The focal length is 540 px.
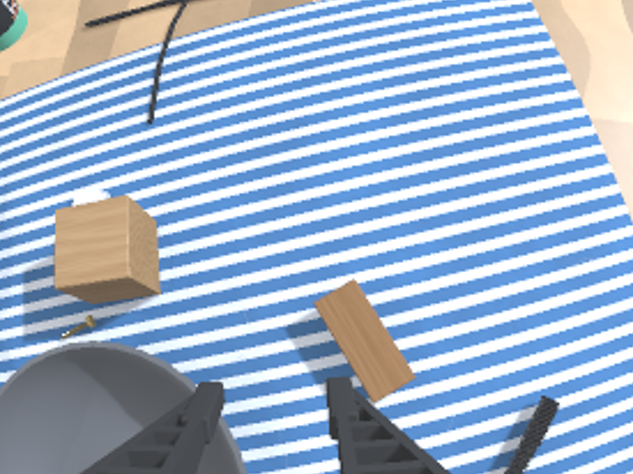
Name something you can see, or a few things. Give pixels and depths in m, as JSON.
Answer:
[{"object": "bowl", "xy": [86, 422], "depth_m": 0.271}, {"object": "block", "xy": [107, 251], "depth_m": 0.258}, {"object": "bolt", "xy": [521, 456], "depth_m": 0.241}]

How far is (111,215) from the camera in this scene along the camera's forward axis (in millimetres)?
263

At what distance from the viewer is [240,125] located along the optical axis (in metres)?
0.321

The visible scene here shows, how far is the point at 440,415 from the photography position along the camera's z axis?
26.2 cm

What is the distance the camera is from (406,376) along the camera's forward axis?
252 millimetres

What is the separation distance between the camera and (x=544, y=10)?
331mm

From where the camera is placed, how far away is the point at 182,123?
12.83 inches

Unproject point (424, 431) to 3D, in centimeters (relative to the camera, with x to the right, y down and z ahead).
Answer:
(5.5, 9.9, 26.1)

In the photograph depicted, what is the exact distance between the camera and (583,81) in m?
0.312

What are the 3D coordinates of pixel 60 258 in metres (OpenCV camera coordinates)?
(-0.132, 0.011, 0.259)

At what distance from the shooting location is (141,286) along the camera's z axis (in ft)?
0.895
